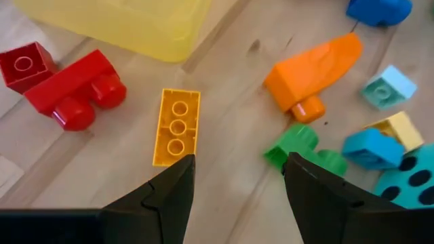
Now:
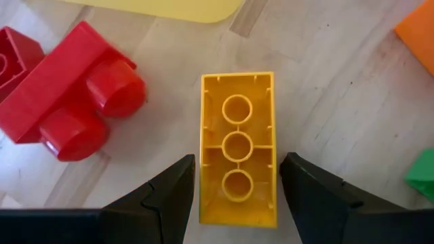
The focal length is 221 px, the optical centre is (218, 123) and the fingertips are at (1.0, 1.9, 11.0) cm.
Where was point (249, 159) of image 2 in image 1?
[183, 134]
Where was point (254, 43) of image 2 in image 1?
[193, 77]
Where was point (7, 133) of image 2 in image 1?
[34, 105]
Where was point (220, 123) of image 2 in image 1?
[170, 114]
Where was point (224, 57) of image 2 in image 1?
[176, 82]
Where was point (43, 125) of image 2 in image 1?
[58, 104]
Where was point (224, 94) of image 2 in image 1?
[173, 100]
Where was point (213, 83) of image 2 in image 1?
[168, 93]
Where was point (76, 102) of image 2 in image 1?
[80, 95]
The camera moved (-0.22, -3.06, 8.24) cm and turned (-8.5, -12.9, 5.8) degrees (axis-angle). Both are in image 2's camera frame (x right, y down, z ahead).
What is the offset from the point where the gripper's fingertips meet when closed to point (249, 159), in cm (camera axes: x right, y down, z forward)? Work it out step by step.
In image 1: (183, 134)
Lens distortion: small
Without the rotation = (183, 134) rotated by (8.5, 12.9, -5.8) degrees = (233, 102)
Shift in y = 102 - 159 = -57 px
Pixels from centre = 102 - 123 = -21 px
Depth = (focal length × move down - pixels from centre × move ahead) / shift = (221 × (-3.06) - (-21) × 8.24) / (-57) = (-676.26 - (-173.04)) / (-57) = -503.22 / (-57) = 8.8 cm
Right of the camera = (x - centre x) × depth / focal length = (249 - 218) × 8.8 / 221 = 1.2 cm
Down from the camera = (y - centre y) × depth / focal length = (159 - 123) × 8.8 / 221 = 1.4 cm
From the fingertips = (right, down, depth) - fingertips = (1.2, 1.4, 8.8) - (1.0, 1.9, 11.0) = (0.2, -0.5, -2.2) cm
Between the fingers? maybe
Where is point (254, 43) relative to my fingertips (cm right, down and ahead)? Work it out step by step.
In image 1: (193, 77)
Lens distortion: small, but the point shifts too little to triangulate reliably
Depth by eye ≈ 11.6 cm
Right of the camera = (x - centre x) × depth / focal length = (254 - 218) × 11.6 / 221 = 1.9 cm
Down from the camera = (y - centre y) × depth / focal length = (43 - 123) × 11.6 / 221 = -4.2 cm
From the fingertips = (right, down, depth) - fingertips = (1.9, -4.2, 11.6) - (1.0, 1.9, 11.0) = (0.9, -6.1, 0.6) cm
Between the fingers? no
